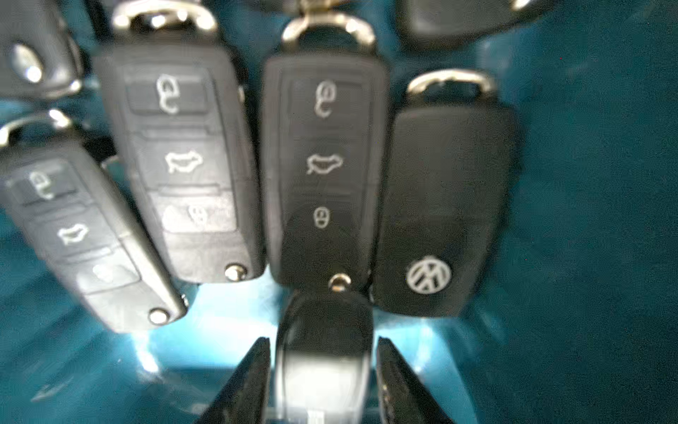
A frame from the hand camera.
the car key at 325,352 depth - 0.077 m
depth reading for the buttoned fob at 323,165 - 0.059 m
sensor-to-spot at 68,156 distance - 0.061 m
estimated depth of the spot at 320,329 - 0.077 m
line length the spot at 422,203 to the buttoned fob at 323,165 - 0.028 m
camera depth of the spot at 75,217 - 0.067 m
